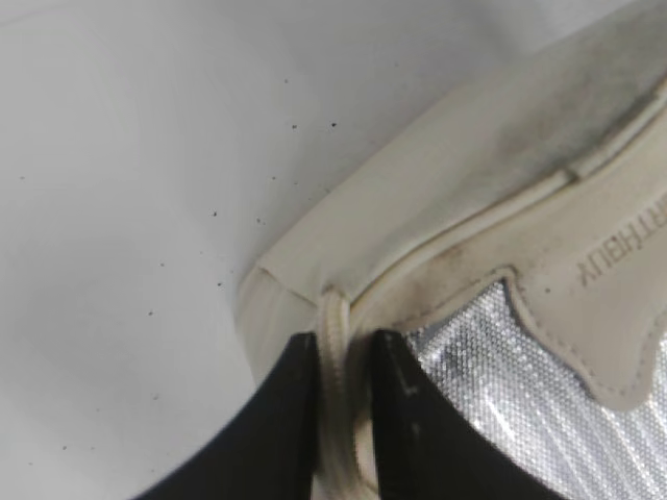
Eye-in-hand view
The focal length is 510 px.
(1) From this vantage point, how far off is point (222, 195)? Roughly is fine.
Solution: about 9 in
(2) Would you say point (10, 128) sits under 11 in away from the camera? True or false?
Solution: true
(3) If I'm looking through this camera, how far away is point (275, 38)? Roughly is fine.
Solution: about 9 in
